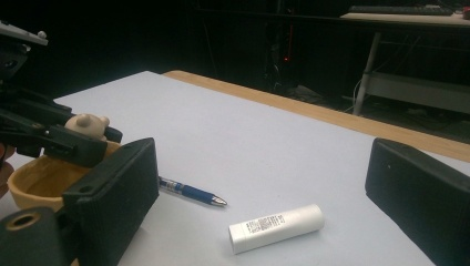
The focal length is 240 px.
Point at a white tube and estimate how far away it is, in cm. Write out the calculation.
Pixel: (263, 231)
Edge pixels: (231, 240), (321, 214)
Span in pixels = √((321 − 231)² + (240 − 214)²) = 94 px
Actual span ≈ 8.9 cm
Distance = focal length × actual span ÷ span in pixels = 240 × 8.9 ÷ 94 = 22.7 cm
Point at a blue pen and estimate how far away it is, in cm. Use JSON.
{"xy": [193, 193], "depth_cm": 27.1}
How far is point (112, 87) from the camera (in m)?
0.571
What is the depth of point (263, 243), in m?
0.218
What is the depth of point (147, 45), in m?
1.289
